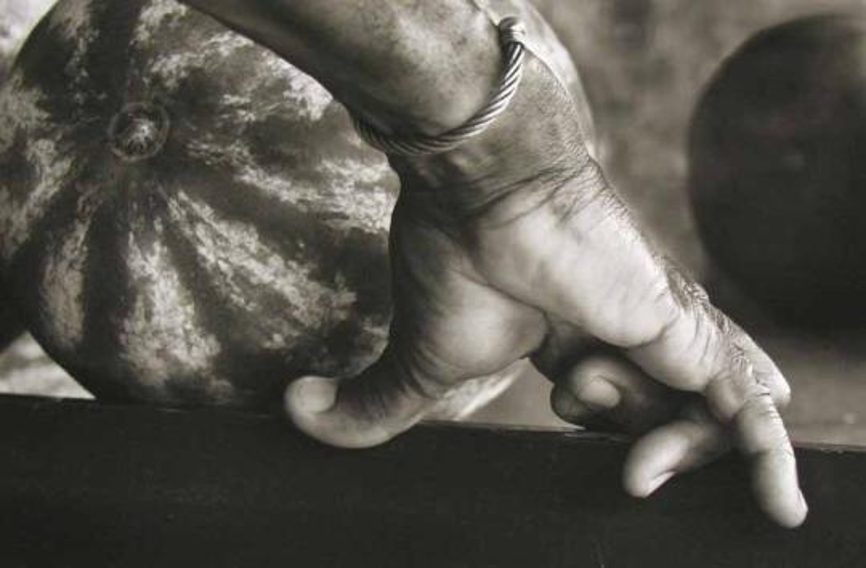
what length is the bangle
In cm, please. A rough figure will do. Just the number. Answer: 6
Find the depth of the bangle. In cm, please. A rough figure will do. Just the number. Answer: 55
